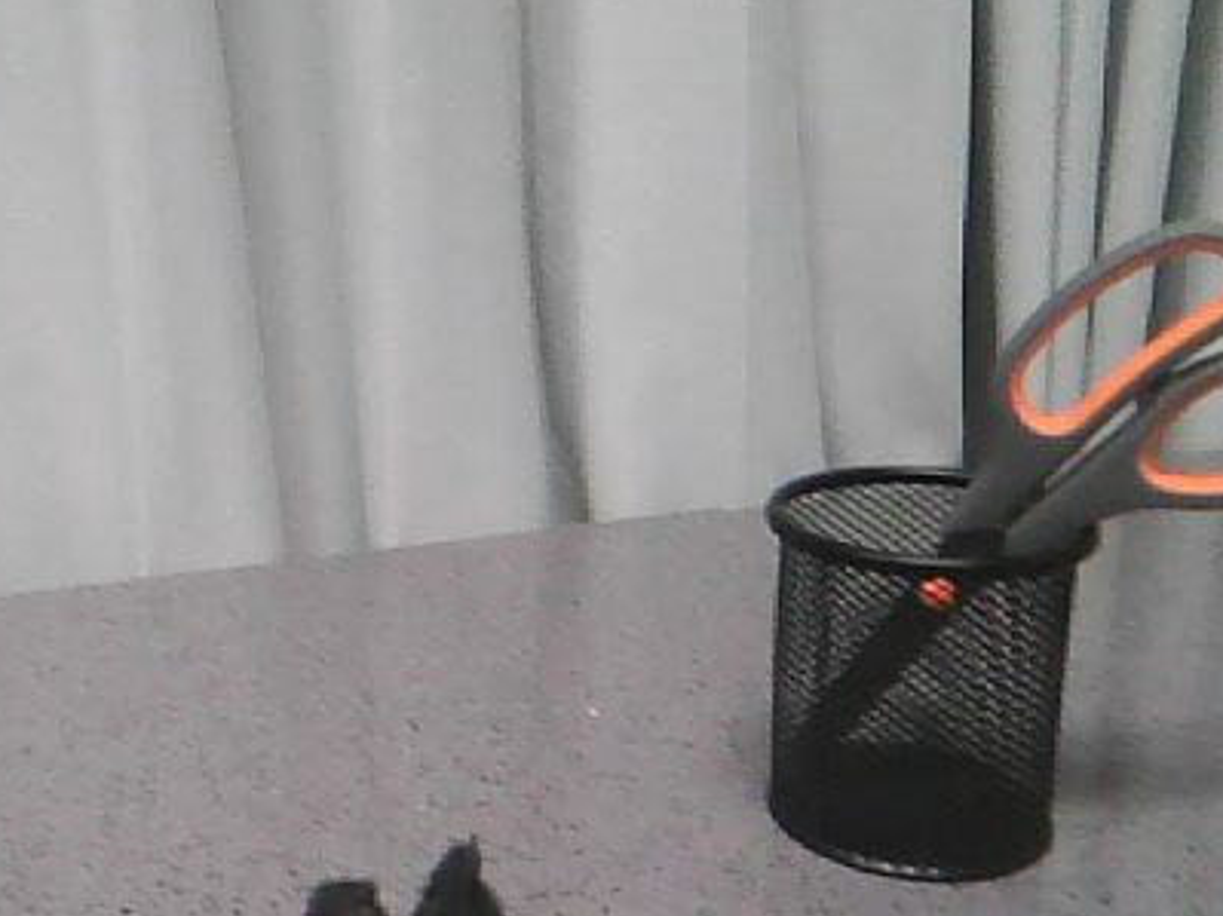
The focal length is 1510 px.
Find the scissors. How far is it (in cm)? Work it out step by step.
Pixel: (1077, 467)
Edges: (1091, 264), (1148, 506)
Apparent size = sqrt((1148 - 1091)^2 + (506 - 264)^2) = 249 px
Actual size: about 6.7 cm
Distance from the camera = focal length * actual size / apparent size = 1510 * 6.7 / 249 = 40.6 cm
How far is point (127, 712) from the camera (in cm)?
54.9
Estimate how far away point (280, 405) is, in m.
0.69
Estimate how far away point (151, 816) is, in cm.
47.7
